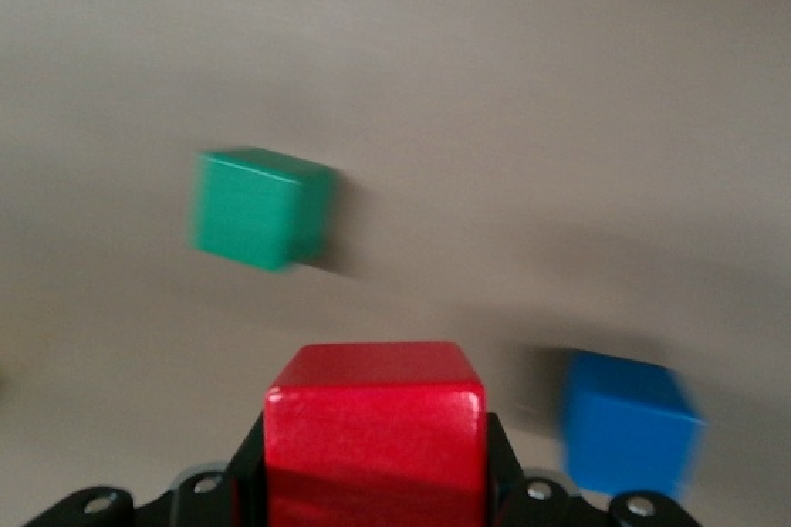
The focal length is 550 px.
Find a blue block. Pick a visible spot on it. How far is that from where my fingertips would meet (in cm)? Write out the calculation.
Where the fingertips would meet: at (386, 439), depth ≈ 16.4 cm
Blue block: at (632, 425), depth ≈ 23.9 cm
Forward = object depth − fingertip depth = 23.9 − 16.4 = 7.5 cm
Right of the fingertips ≈ 10.3 cm
Down from the fingertips ≈ 2.2 cm
Straight-line distance = √(forward² + right² + down²) = √(7.5² + 10.3² + 2.2²) = 12.9 cm
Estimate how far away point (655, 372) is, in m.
0.269
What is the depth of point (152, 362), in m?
0.342
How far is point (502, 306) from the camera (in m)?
0.289
